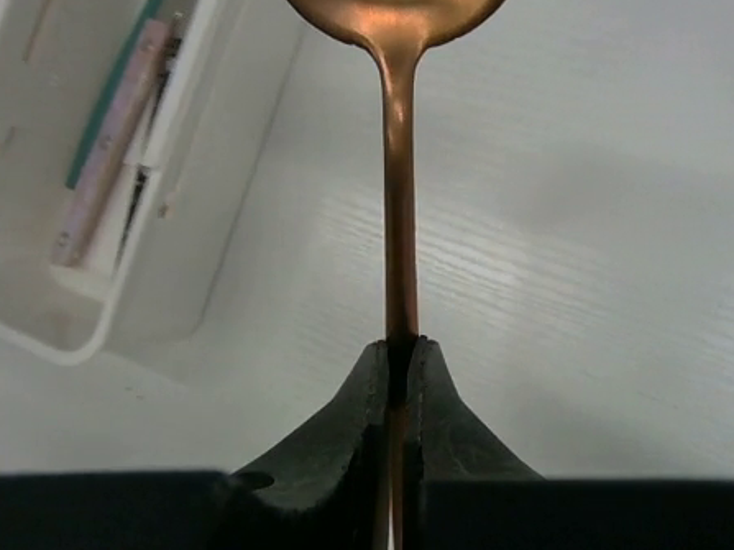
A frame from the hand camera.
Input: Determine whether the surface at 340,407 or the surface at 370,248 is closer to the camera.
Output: The surface at 340,407
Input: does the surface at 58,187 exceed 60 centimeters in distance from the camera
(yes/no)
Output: No
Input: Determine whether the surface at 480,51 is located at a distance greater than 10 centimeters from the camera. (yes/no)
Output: Yes
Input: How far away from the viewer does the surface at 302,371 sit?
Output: 26.0 centimeters
